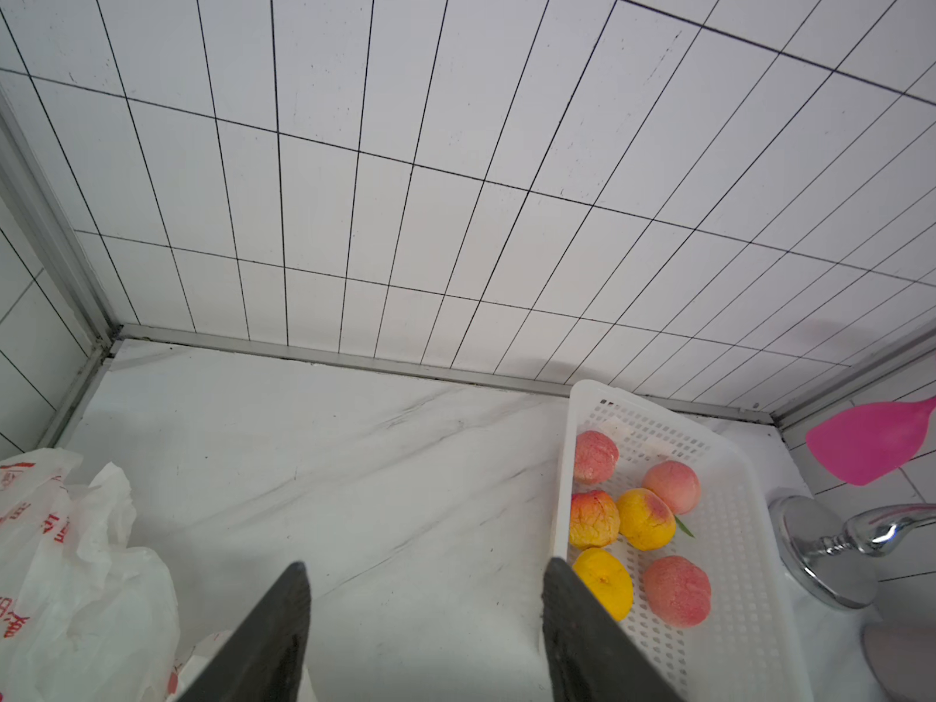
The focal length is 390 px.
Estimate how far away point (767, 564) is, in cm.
45.0
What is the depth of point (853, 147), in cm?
39.0
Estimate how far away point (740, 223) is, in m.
0.453
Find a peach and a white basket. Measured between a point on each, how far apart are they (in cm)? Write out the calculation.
Peach: at (674, 583), depth ≈ 45.9 cm
White basket: at (729, 659), depth ≈ 43.7 cm
Gap across the image ≈ 8.3 cm
Depth gap = 45.9 - 43.7 = 2.2 cm
Straight-line distance = √(gap across the image² + depth gap²) = √(8.3² + 2.2²) = 8.6 cm
